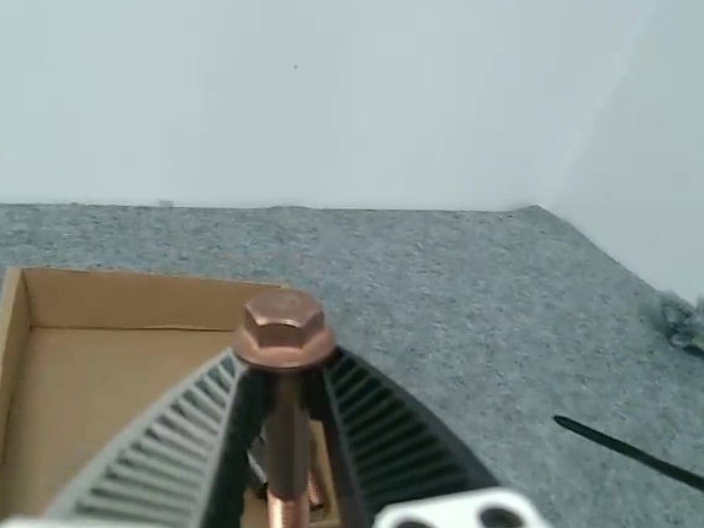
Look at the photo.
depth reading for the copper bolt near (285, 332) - 10.9 cm
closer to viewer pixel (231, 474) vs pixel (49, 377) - pixel (231, 474)
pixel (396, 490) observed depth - 8.1 cm
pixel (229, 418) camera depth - 9.3 cm
